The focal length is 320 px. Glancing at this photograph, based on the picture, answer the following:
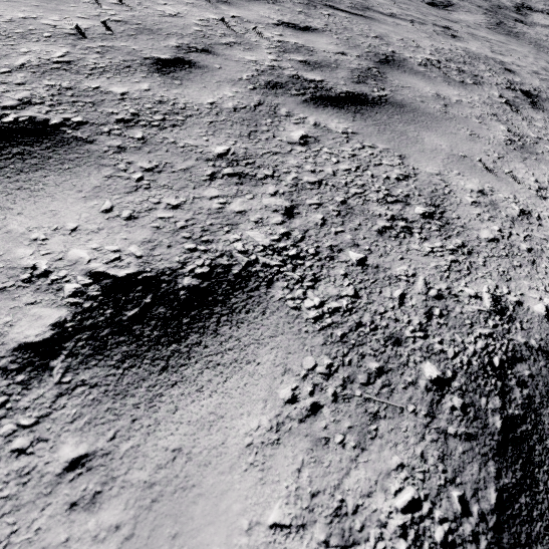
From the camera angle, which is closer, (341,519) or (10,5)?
(341,519)

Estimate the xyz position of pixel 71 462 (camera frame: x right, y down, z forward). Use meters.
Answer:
(-0.43, 0.40, 0.69)

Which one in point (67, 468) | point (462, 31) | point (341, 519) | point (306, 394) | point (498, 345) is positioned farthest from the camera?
point (462, 31)

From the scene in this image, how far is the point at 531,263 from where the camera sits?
159 centimetres

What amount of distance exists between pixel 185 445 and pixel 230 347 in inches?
10.7

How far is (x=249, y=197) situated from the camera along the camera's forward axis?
4.72 ft

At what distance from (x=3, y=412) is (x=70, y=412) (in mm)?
135

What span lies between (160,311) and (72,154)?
894 millimetres

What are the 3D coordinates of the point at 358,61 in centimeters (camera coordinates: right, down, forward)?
(90, -227, 337)

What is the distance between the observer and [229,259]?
45.9 inches

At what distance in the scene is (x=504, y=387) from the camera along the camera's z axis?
106 cm

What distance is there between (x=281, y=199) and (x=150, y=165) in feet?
2.00

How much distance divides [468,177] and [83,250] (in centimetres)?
225

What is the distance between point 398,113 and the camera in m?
2.63

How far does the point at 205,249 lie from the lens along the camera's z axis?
1.17 metres

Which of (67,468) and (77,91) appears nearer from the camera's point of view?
(67,468)

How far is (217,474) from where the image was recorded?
28.9 inches

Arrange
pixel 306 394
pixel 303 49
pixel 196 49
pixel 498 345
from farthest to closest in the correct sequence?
pixel 303 49
pixel 196 49
pixel 498 345
pixel 306 394

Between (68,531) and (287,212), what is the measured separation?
1.20 m

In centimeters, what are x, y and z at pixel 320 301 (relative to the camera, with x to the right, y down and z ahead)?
(16, 9, 113)

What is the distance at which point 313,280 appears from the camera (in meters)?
1.19

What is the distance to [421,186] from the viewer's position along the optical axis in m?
1.88
